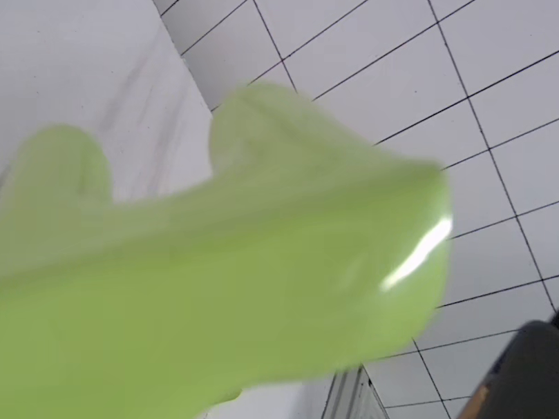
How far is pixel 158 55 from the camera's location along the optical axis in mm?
555

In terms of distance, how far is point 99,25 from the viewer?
18.55 inches

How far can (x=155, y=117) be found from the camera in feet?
1.642

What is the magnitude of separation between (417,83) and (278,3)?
0.184 meters

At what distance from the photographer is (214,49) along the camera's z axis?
0.632 m

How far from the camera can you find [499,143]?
0.589 meters

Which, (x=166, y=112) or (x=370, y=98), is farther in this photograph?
(x=370, y=98)

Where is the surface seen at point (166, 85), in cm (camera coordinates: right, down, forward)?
(-13.4, -13.5, 54.7)

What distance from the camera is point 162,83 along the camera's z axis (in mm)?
537

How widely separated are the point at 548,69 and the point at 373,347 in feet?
1.881

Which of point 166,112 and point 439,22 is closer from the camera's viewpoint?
point 166,112

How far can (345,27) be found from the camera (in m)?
0.590

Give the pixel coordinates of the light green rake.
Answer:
(43, 322)

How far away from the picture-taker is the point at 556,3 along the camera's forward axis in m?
0.542

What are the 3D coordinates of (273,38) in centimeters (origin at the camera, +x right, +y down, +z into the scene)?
(-1.3, -19.5, 61.2)

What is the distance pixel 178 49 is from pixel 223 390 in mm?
634

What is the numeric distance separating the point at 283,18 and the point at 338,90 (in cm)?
10.5
